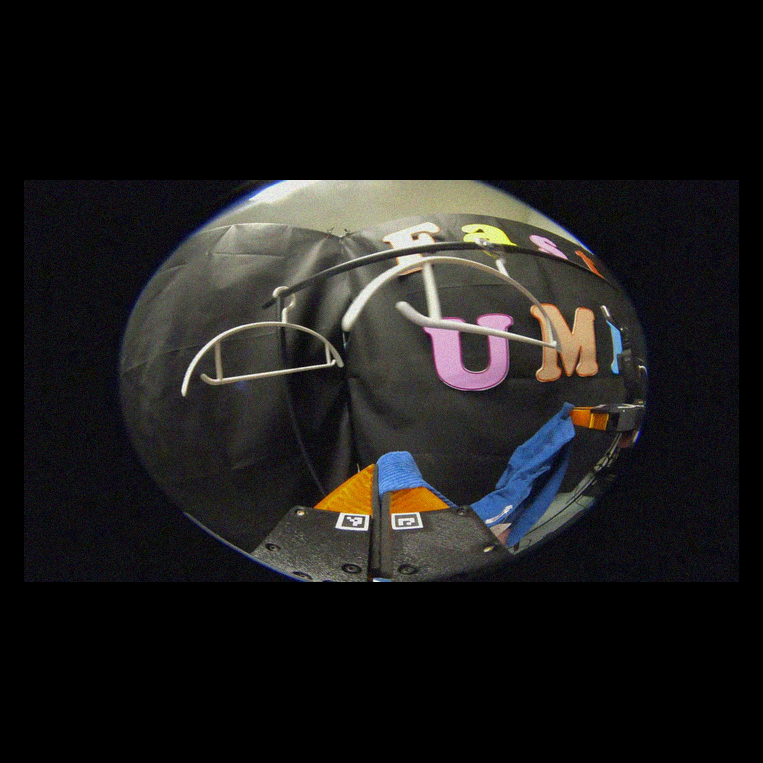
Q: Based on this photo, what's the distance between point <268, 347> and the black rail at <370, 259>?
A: Approx. 37.9 cm
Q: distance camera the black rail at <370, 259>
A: Approx. 20.2 cm
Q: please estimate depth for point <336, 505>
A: Approx. 7.4 cm
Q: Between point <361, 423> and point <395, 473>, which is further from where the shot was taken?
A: Point <361, 423>
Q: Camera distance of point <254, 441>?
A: Approx. 36.6 cm
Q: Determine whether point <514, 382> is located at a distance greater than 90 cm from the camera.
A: No
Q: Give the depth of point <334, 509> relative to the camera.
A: Approx. 7.0 cm
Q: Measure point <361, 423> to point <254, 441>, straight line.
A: Approx. 48.6 cm
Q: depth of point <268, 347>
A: Approx. 41.8 cm
